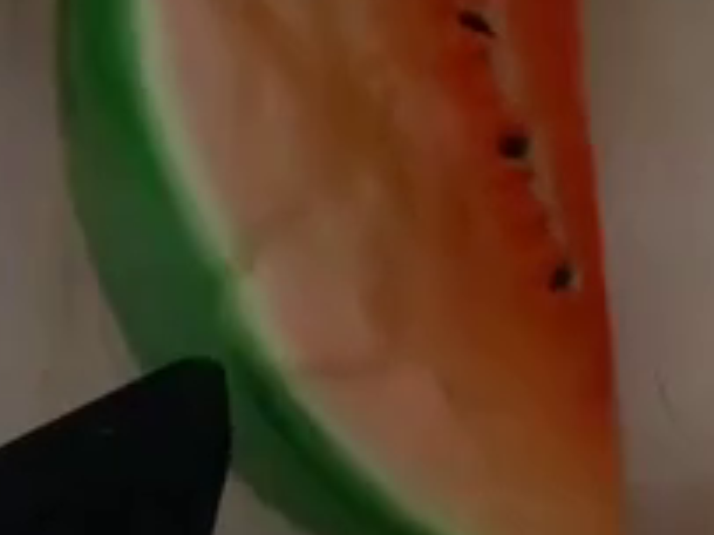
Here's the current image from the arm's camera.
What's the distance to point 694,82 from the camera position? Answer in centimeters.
Maybe 17.0 centimeters.

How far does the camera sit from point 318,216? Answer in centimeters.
About 12.5 centimeters.

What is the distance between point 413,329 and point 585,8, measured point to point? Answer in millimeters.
It comes to 73 millimeters.

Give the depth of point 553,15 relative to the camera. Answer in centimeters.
Close to 14.7 centimeters.

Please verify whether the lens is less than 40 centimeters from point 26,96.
yep

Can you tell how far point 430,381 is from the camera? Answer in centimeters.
Point 430,381 sits about 12.5 centimeters away.

